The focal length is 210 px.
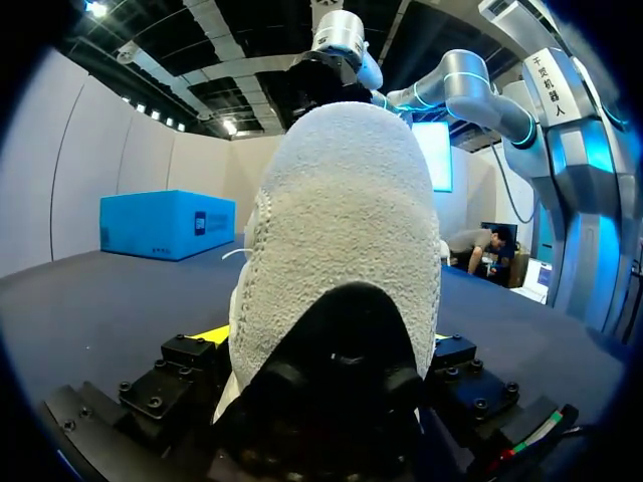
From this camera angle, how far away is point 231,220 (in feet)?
2.19

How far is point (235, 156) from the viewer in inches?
97.85

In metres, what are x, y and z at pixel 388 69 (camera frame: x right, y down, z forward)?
(1.446, -3.711, 3.146)

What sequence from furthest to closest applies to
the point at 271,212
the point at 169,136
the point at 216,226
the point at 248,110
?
the point at 248,110
the point at 169,136
the point at 216,226
the point at 271,212

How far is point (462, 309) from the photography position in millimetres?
216

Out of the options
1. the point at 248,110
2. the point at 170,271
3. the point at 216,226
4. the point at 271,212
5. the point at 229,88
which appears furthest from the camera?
the point at 248,110

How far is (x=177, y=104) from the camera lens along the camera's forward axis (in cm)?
350.4

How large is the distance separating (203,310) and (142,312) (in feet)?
0.23

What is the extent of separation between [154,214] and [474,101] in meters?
0.72

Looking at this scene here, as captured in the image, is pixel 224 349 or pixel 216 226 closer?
pixel 224 349

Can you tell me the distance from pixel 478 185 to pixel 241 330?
3.02 m

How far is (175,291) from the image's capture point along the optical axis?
8.52 inches

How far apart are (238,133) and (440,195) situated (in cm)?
504.5

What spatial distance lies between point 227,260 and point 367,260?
16.18 inches

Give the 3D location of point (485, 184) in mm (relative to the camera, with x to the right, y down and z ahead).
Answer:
(2228, -828, 2117)

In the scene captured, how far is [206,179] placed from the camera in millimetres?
2330

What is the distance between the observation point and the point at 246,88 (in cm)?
353.8

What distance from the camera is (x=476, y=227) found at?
2153 mm

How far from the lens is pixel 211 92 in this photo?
355.6 centimetres

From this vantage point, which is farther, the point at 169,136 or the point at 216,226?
the point at 169,136

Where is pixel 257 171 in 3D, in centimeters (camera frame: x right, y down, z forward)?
(-77.9, -94.2, 248.4)

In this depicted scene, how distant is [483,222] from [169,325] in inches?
112.86

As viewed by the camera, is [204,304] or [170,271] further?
[170,271]
